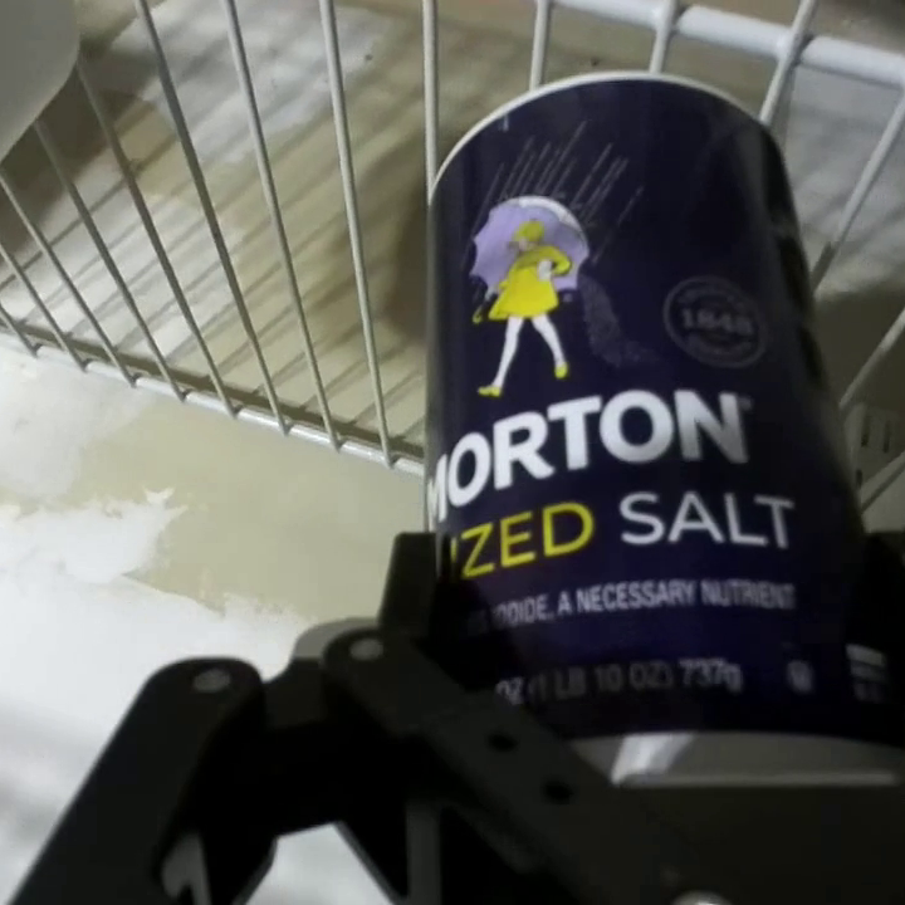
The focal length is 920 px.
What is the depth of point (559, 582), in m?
0.131
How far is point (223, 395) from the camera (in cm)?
40.4
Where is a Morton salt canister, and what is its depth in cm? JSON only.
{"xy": [644, 510], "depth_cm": 13.3}
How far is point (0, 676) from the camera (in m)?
0.392
